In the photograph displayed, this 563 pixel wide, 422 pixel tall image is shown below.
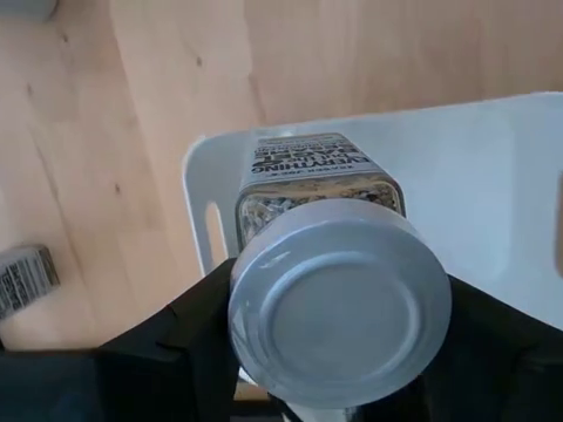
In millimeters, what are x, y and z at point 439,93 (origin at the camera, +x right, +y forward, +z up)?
(99, 236, 74)

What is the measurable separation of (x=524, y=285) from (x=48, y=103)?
1.184ft

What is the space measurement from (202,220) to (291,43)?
129 mm

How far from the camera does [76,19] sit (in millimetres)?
265

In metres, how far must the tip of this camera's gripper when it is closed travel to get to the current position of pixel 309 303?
0.037

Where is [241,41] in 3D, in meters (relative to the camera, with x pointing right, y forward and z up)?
(-0.026, 0.250, 0.111)

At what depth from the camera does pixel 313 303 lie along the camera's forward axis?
7.3 centimetres

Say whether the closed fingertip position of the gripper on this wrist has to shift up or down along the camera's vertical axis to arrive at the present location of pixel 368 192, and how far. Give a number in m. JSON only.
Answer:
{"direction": "up", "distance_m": 0.025}

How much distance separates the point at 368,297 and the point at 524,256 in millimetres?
230

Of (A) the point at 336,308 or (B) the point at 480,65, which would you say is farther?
(B) the point at 480,65

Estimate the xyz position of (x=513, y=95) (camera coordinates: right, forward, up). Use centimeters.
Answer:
(14.2, 22.9, 7.1)

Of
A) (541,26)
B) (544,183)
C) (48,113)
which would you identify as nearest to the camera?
(541,26)

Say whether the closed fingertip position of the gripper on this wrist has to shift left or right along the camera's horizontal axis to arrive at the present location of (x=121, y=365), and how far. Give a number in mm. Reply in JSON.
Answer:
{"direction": "left", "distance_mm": 31}

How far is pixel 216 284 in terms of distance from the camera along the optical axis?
0.087 meters

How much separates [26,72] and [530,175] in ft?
1.181

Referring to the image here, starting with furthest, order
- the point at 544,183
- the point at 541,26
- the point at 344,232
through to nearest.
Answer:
the point at 544,183 → the point at 541,26 → the point at 344,232

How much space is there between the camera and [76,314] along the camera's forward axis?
33.9 cm

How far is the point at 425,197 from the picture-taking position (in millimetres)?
255

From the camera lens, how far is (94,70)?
27.3 cm

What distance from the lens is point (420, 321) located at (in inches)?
2.95

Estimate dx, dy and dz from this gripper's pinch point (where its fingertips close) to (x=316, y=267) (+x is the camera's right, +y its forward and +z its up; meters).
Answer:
(-0.006, -0.039, 0.010)

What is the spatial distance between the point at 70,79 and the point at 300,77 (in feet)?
0.552

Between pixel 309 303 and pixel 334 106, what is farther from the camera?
pixel 334 106

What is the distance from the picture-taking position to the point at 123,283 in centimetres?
32.1

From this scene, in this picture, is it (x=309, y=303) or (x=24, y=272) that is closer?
(x=309, y=303)

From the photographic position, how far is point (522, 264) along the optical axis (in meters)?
0.249
